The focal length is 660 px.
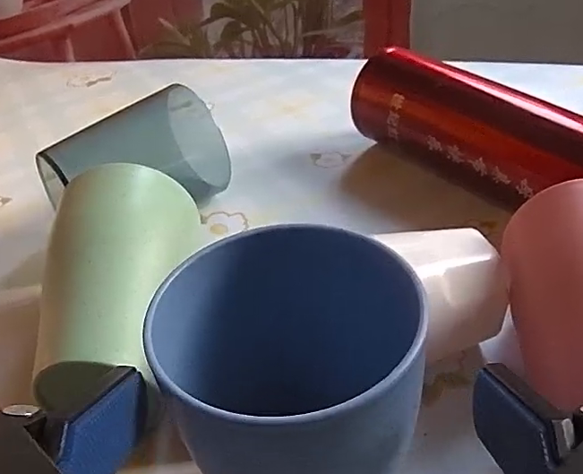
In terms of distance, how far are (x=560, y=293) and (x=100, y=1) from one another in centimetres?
89.4

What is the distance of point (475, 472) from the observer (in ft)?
0.770

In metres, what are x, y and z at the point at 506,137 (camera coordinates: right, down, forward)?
(0.113, -0.052, 0.336)

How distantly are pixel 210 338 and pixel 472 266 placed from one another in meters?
0.131

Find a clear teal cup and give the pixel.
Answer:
[145, 153]

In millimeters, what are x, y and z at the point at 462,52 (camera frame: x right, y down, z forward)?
(390, -423, 1459)

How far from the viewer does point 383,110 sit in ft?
1.279

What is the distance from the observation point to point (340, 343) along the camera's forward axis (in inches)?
6.77

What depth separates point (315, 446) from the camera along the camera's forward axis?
12.5 cm

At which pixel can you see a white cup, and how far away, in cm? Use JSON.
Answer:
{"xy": [454, 288], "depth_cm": 25.2}

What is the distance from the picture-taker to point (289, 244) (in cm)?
16.7

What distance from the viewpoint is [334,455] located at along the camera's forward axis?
0.129 meters

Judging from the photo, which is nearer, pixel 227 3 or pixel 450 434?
pixel 450 434

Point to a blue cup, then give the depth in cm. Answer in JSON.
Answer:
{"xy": [286, 382], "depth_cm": 18.1}

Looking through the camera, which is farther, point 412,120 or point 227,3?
point 227,3

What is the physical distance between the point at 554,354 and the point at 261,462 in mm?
136

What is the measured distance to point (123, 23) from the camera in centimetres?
98.1

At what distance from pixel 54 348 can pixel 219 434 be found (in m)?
0.137

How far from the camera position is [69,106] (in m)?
0.533

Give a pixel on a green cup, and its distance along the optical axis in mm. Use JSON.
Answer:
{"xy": [114, 274], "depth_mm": 261}

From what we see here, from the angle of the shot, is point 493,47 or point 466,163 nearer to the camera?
point 466,163

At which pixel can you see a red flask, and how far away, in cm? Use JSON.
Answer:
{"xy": [508, 140], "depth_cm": 33.6}
